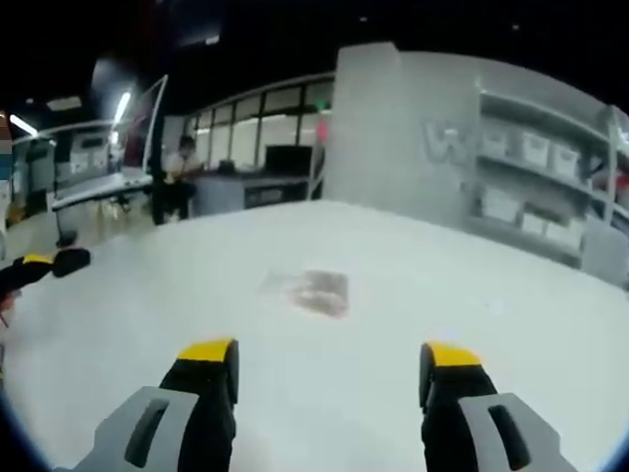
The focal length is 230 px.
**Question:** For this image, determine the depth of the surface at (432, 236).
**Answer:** I'd estimate 27 in.

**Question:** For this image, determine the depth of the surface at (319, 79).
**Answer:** I'd estimate 121 in.

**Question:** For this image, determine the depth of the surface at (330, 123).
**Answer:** I'd estimate 102 in.

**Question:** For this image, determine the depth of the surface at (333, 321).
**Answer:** I'd estimate 10 in.

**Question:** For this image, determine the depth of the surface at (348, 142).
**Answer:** I'd estimate 101 in.

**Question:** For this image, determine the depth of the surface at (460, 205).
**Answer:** I'd estimate 84 in.

